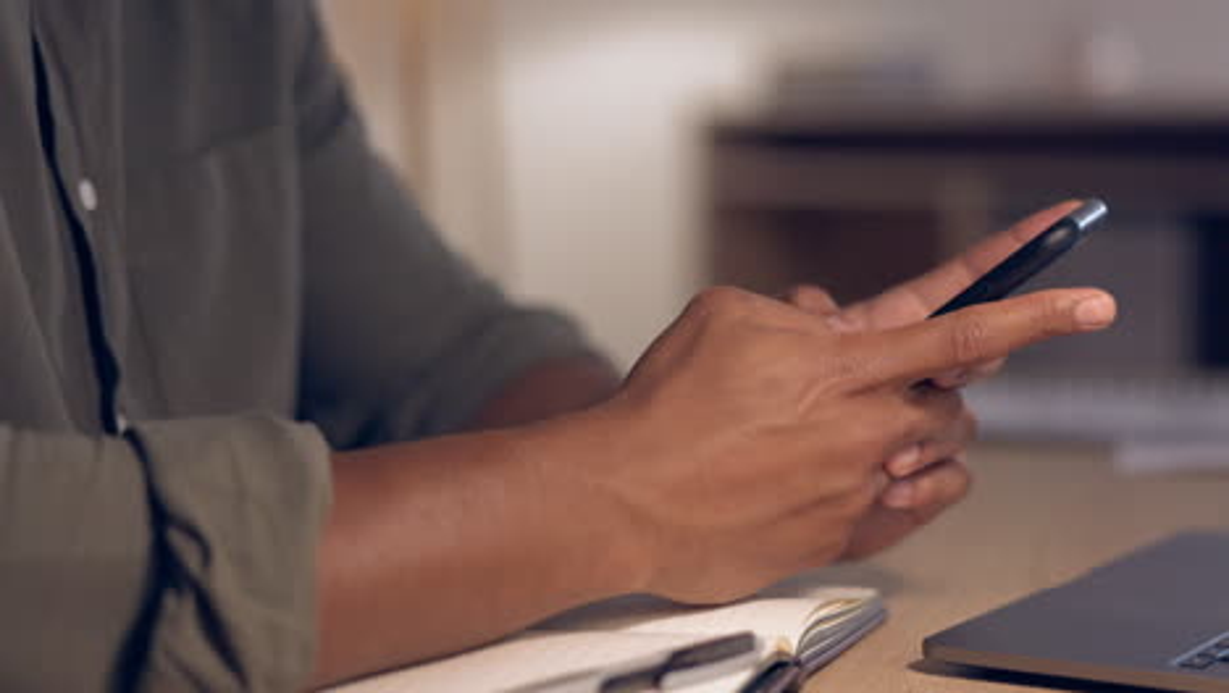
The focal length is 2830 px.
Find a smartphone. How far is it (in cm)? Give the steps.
Position in the image: (1030, 258)
Opposite edges: (930, 316), (1104, 206)
Span in the image = sqrt((1104 - 930)**2 + (316 - 206)**2) = 206 px
True span ~ 7.0 cm
Distance from the camera = focal length * true span / span in the image = 2830 * 7.0 / 206 = 96.2 cm
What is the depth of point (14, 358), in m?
0.993
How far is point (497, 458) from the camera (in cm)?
88.3
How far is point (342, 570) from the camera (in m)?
0.844
